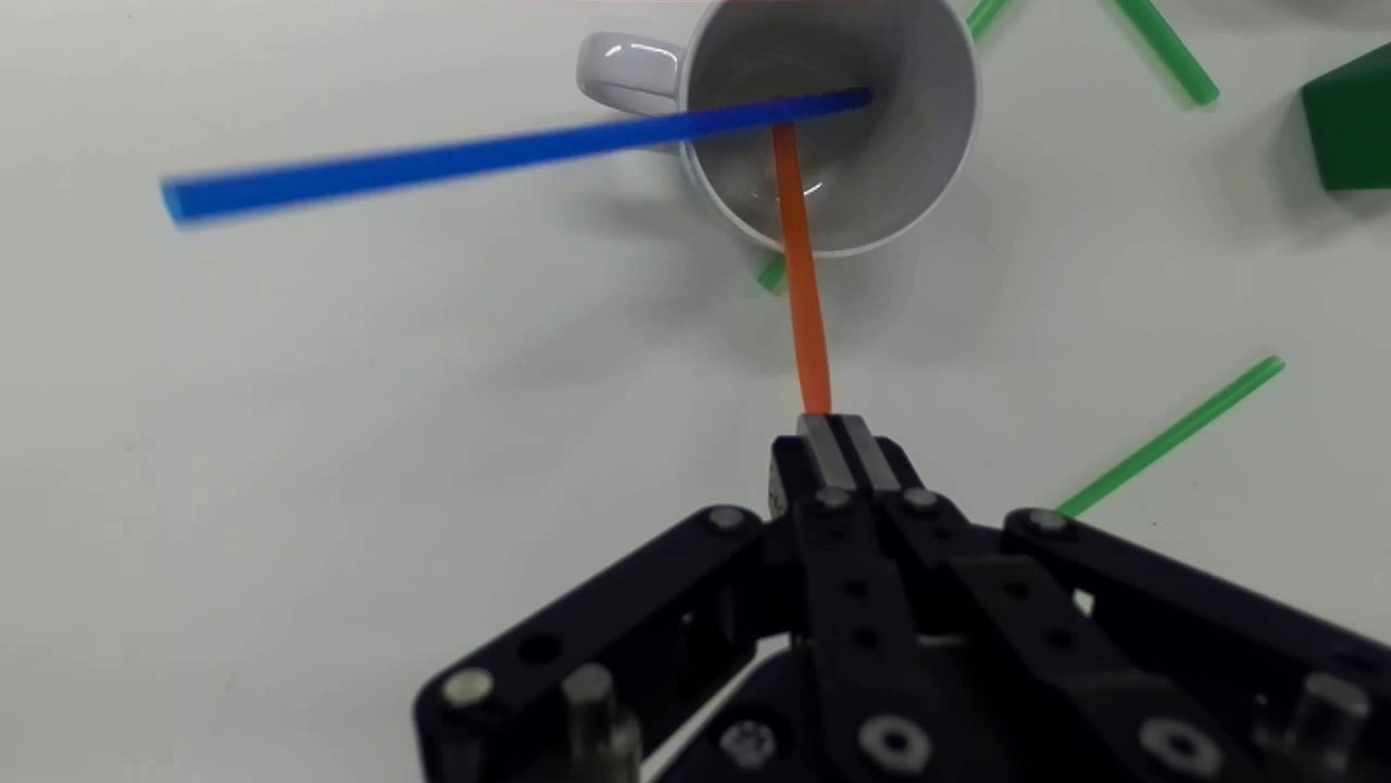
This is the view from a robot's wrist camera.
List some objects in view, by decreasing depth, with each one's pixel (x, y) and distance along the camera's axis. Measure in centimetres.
green straw: [1268, 368], 35.5 cm
green straw: [1164, 41], 31.6 cm
green block: [1348, 108], 31.1 cm
white mug: [871, 174], 29.8 cm

